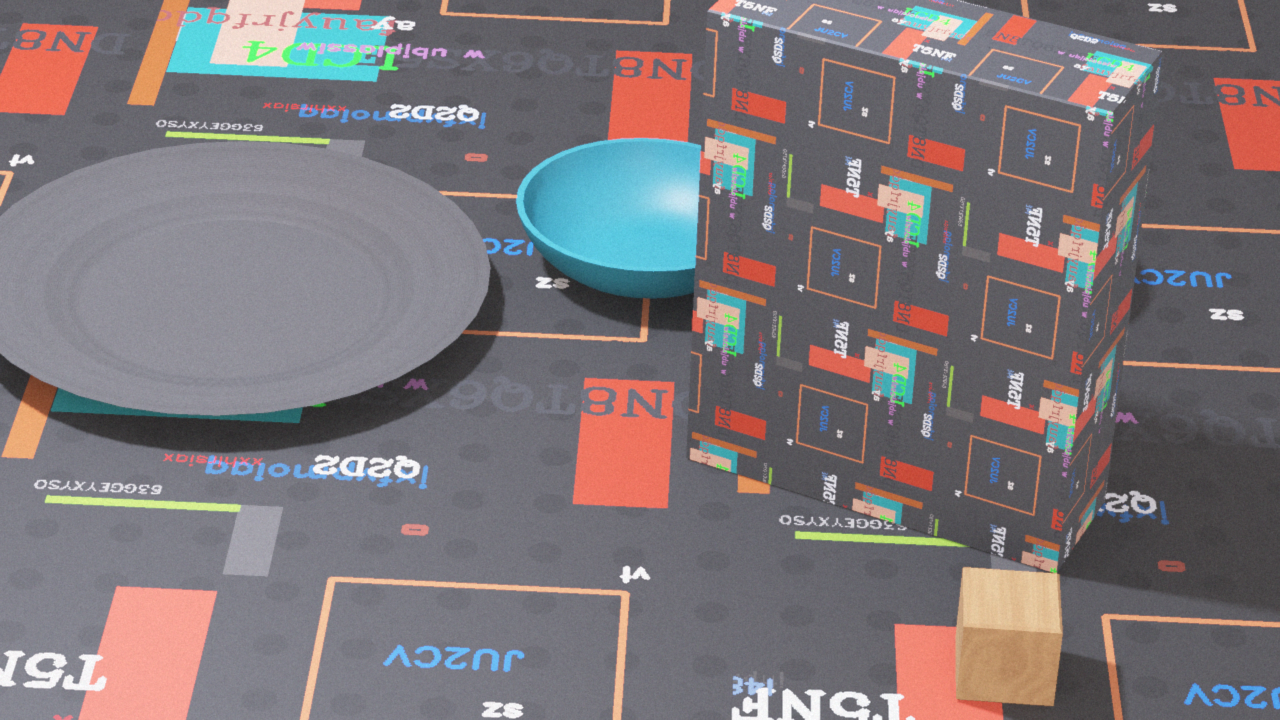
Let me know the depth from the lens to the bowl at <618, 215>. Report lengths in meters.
1.49 m.
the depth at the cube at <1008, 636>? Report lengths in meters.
1.19 m.
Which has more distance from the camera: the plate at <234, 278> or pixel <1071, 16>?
Pixel <1071, 16>.
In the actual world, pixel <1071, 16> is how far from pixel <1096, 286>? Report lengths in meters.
0.50 m.
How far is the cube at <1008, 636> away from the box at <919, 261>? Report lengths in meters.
0.15 m.
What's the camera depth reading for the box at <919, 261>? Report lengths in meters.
1.23 m.
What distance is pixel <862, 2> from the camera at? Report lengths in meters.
1.23 m.
